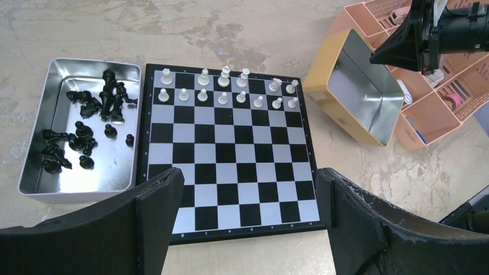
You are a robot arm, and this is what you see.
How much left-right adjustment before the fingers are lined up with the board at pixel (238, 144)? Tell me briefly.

Maybe 3.8 cm to the left.

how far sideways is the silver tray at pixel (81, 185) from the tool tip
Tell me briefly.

Maybe 23.9 cm to the left.

